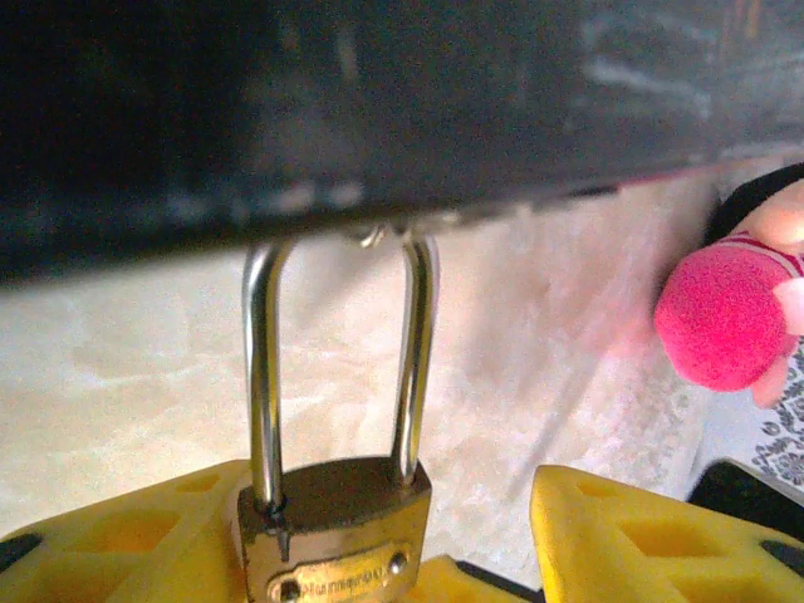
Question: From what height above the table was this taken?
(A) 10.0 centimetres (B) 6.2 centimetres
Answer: (A) 10.0 centimetres

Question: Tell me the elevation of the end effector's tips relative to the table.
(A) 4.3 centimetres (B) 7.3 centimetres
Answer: (A) 4.3 centimetres

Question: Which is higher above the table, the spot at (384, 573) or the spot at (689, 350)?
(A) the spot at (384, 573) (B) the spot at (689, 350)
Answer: (A) the spot at (384, 573)

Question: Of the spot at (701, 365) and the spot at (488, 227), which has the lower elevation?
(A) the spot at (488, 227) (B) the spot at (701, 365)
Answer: (A) the spot at (488, 227)

